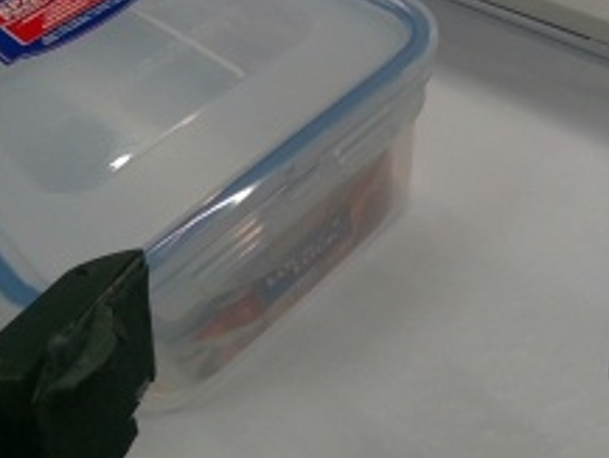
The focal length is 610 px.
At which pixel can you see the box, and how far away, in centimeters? [102, 94], 15 cm
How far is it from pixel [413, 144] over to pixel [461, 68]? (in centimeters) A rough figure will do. 5 cm
